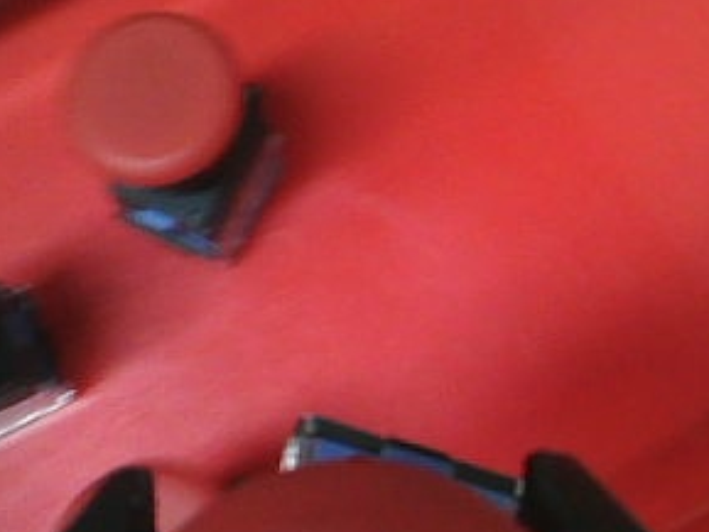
Which of these two is further from the camera: pixel (182, 317), pixel (79, 133)?
Of pixel (182, 317) and pixel (79, 133), the more distant from the viewpoint is pixel (182, 317).

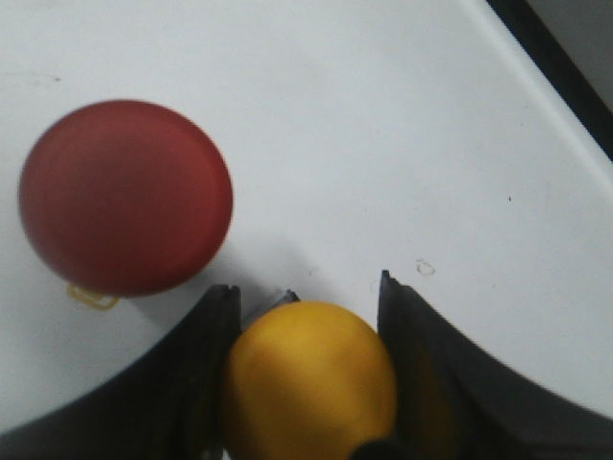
Which of these two is further from the camera: pixel (75, 265), pixel (385, 148)?
Of pixel (75, 265) and pixel (385, 148), the more distant from the viewpoint is pixel (385, 148).

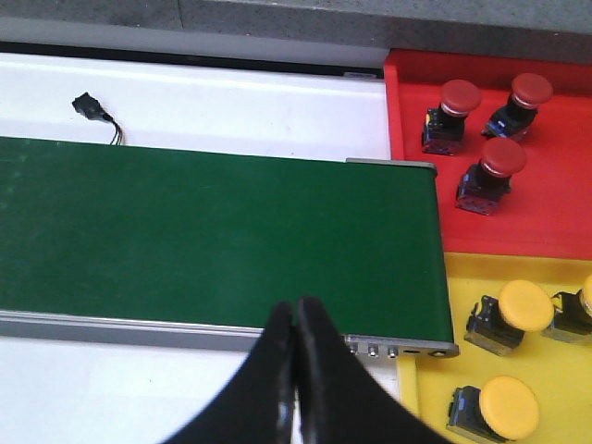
Which of these two is further from the camera: pixel (80, 163), pixel (407, 154)?
Of pixel (80, 163) and pixel (407, 154), the more distant from the viewpoint is pixel (407, 154).

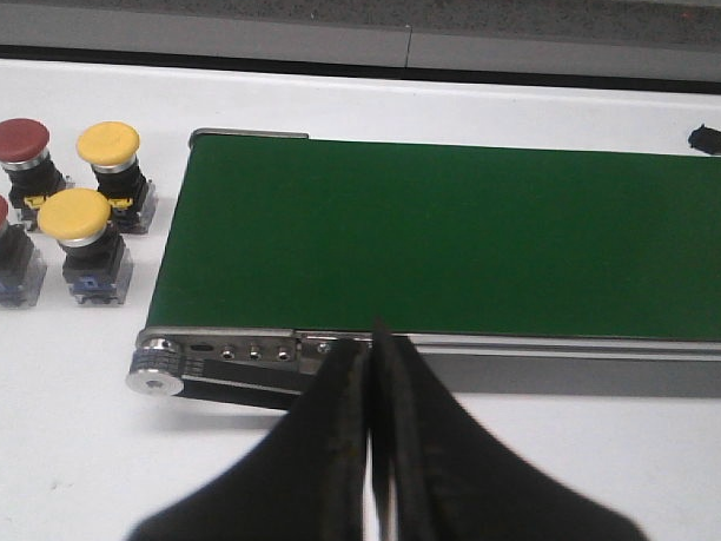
Which of these two is further from the camera: pixel (467, 316), pixel (650, 126)?
Of pixel (467, 316) and pixel (650, 126), the more distant from the viewpoint is pixel (650, 126).

